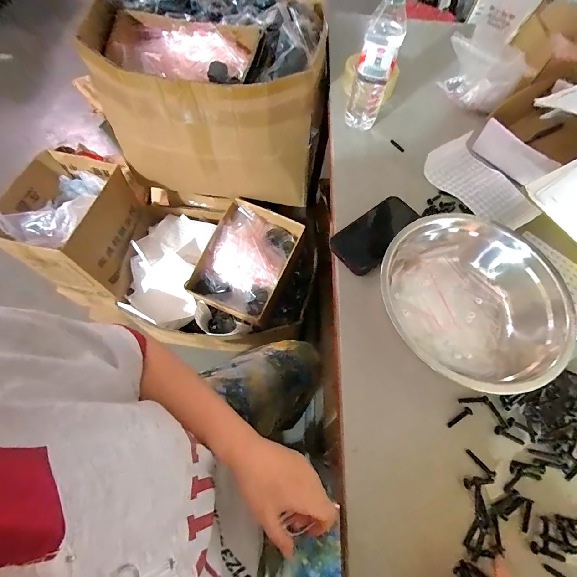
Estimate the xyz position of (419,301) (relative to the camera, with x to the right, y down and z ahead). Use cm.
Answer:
(19.8, 1.9, 46.5)

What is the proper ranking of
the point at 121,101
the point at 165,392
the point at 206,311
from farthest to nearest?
the point at 206,311
the point at 121,101
the point at 165,392

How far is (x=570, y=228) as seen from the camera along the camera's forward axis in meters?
0.423

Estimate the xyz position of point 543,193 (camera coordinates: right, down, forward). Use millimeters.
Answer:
(360, -135, 434)

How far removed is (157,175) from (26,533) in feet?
3.100

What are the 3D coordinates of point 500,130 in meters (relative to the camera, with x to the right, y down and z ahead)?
(0.382, -0.285, 0.553)

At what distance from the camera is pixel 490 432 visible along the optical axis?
1.323ft

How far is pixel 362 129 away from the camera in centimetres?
63.0

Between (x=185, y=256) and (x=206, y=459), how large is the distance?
75.4cm

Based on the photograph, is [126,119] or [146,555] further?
[126,119]

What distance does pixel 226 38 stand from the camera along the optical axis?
26.32 inches

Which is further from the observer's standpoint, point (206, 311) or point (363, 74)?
point (206, 311)

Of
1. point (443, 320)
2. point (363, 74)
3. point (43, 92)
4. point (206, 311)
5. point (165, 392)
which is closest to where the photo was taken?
point (165, 392)

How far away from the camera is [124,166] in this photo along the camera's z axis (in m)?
1.483

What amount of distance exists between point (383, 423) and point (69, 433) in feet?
1.277

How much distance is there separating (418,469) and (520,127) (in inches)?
27.03

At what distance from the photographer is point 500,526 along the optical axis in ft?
1.187

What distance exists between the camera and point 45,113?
6.929ft

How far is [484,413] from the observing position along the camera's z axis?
1.347 feet

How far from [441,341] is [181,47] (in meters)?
0.838

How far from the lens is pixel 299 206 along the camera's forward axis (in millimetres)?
956

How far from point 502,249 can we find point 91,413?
506mm

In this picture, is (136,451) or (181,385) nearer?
(136,451)
